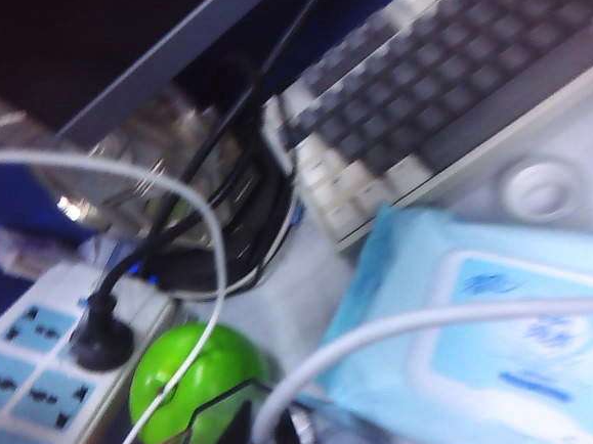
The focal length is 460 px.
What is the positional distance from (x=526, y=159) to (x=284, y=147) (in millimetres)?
155

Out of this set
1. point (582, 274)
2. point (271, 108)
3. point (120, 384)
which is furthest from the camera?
point (271, 108)

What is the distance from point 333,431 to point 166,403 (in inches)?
3.65

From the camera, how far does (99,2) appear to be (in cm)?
17.2

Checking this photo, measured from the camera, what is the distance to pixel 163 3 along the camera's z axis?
0.594ft

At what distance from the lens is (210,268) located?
341 millimetres

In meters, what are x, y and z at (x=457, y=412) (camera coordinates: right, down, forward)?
(0.072, 0.085, 0.206)

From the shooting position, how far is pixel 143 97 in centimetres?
20.9

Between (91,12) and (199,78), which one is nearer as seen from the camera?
(91,12)

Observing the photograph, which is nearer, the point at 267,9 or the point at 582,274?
the point at 582,274

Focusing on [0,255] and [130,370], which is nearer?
[130,370]

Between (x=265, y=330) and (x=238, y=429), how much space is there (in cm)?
24.6

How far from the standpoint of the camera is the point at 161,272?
352 mm

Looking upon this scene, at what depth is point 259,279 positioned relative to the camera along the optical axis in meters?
0.346

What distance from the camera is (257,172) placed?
0.339 meters

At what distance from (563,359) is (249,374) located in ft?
0.531

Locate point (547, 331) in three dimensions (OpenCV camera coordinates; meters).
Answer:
(0.109, 0.048, 0.201)

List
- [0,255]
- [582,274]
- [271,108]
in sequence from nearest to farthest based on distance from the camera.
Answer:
[582,274] → [271,108] → [0,255]

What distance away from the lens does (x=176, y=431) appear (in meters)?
0.247

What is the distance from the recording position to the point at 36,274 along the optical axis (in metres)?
0.426

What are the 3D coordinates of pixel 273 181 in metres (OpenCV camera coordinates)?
(-0.016, -0.029, 0.336)

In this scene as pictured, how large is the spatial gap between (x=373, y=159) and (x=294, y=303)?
0.114m

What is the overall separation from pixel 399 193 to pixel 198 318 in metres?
0.188
